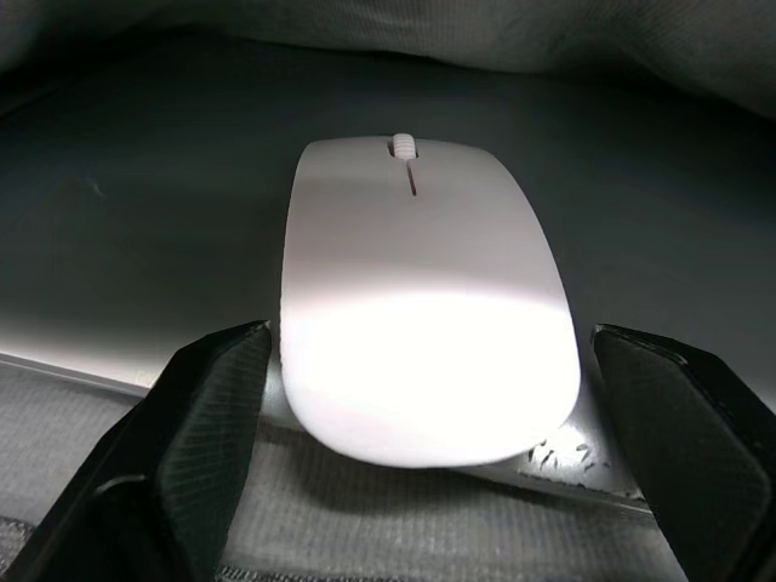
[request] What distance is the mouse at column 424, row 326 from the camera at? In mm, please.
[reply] 87 millimeters
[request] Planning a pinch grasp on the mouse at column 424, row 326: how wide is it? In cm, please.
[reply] 5.5 centimeters
